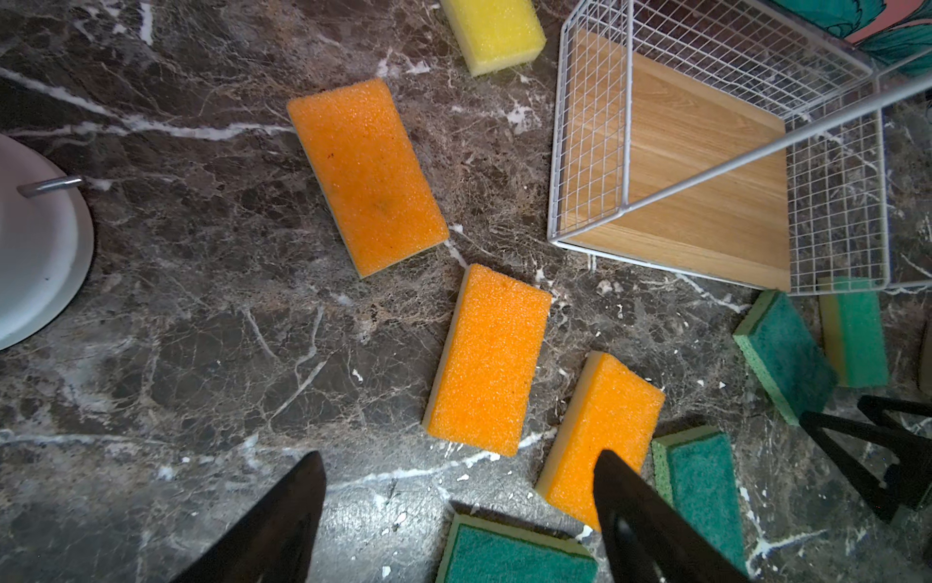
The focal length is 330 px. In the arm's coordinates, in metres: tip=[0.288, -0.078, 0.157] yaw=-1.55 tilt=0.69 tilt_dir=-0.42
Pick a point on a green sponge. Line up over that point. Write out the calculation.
Green sponge: pixel (493, 551)
Where the gripper would land: (391, 389)
Offset right in the picture: about 0.068 m
Offset up in the picture: about -0.101 m
Picture right, in the arm's axes = (cos(yaw), sin(yaw)) = (cos(-1.55), sin(-1.55)) = (0.021, -1.000)
Picture up, in the arm's axes = (-sin(yaw), cos(yaw)) = (1.000, 0.021)
Move = offset right * picture right + offset up * picture up = 0.068 * (0.021, -1.000) + (-0.101) * (1.000, 0.021) = (-0.100, -0.070) m
New position = tip + move = (0.288, -0.078) + (-0.100, -0.070) = (0.188, -0.148) m
Length of the move = sqrt((-0.100)^2 + (-0.070)^2) = 0.122 m
Lined up to begin with (within 0.02 m)? 0.122 >= 0.02, so no
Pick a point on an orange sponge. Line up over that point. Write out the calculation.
Orange sponge: pixel (347, 122)
Where the gripper would land: (391, 389)
Offset right in the picture: about -0.035 m
Offset up in the picture: about 0.169 m
Picture right, in the arm's axes = (cos(yaw), sin(yaw)) = (cos(-1.55), sin(-1.55)) = (0.021, -1.000)
Picture up, in the arm's axes = (-sin(yaw), cos(yaw)) = (1.000, 0.021)
Move = offset right * picture right + offset up * picture up = -0.035 * (0.021, -1.000) + 0.169 * (1.000, 0.021) = (0.168, 0.039) m
New position = tip + move = (0.288, -0.078) + (0.168, 0.039) = (0.456, -0.039) m
Length of the move = sqrt(0.168^2 + 0.039^2) = 0.172 m
Lined up to begin with (within 0.02 m)? 0.172 >= 0.02, so no
